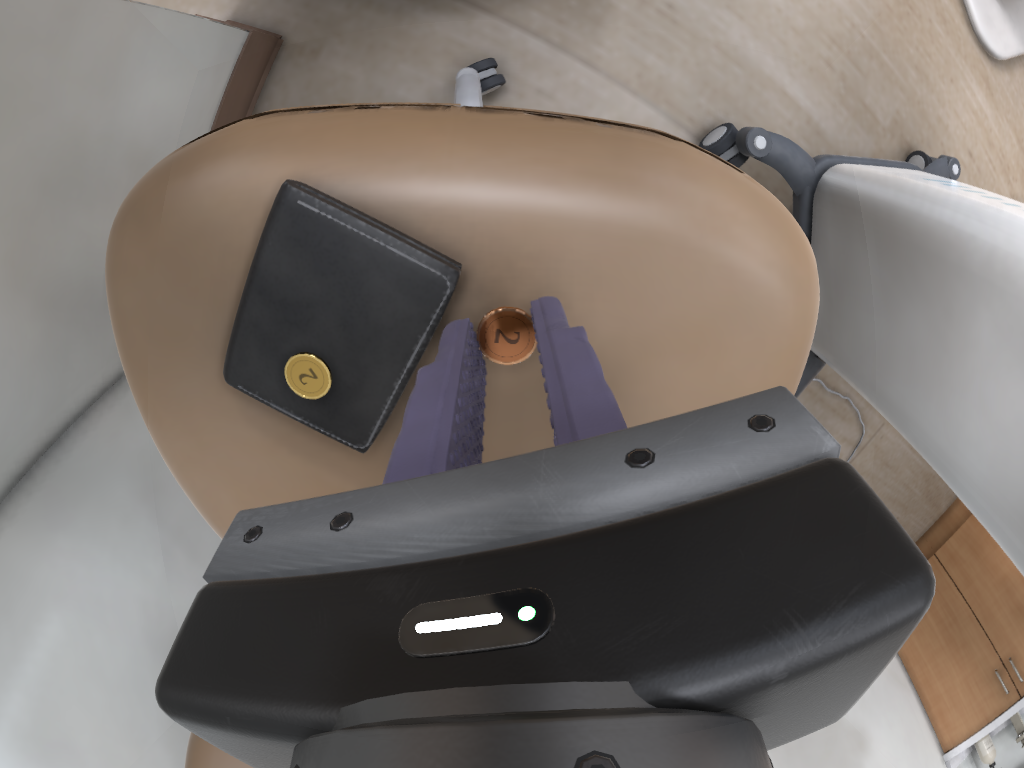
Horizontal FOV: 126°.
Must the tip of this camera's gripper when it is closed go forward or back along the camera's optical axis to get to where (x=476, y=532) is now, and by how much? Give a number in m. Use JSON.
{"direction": "back", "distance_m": 0.121}

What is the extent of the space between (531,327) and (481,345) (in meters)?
0.021

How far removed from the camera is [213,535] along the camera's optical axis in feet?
1.645

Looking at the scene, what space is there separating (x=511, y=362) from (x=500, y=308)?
0.024 meters

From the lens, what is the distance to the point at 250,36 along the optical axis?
0.466 metres

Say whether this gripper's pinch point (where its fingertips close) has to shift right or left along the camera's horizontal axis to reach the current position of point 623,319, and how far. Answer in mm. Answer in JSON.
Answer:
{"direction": "right", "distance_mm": 56}

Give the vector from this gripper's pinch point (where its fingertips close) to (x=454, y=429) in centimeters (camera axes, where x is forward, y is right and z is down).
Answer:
(-7.0, -1.3, 3.1)

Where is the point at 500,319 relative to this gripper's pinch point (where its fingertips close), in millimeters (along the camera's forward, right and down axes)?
(-6, -3, -6)

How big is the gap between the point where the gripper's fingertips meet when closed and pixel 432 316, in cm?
3.6

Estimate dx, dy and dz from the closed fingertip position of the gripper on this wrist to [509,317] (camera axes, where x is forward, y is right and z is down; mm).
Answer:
(-6, 1, -7)

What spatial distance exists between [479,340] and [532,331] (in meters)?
0.021

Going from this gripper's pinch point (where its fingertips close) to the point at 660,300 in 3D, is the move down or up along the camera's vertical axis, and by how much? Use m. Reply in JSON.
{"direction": "up", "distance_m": 0.021}

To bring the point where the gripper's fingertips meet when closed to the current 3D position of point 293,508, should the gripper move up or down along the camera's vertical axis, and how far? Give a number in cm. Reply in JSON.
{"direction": "down", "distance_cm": 4.3}

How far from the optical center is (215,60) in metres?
0.433

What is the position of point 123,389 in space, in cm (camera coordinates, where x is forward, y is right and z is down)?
(56.9, -63.1, 0.9)

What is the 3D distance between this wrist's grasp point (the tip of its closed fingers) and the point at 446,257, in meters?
0.047

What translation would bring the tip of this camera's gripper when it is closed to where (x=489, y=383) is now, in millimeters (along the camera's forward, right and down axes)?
(53, -10, 19)

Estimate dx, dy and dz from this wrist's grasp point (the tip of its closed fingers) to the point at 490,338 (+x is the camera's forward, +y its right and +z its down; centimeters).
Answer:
(-0.2, -0.7, 0.1)

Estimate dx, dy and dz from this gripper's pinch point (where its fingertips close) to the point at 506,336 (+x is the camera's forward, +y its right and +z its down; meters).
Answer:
(-0.002, 0.000, 0.001)

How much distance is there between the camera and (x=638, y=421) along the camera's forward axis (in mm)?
250
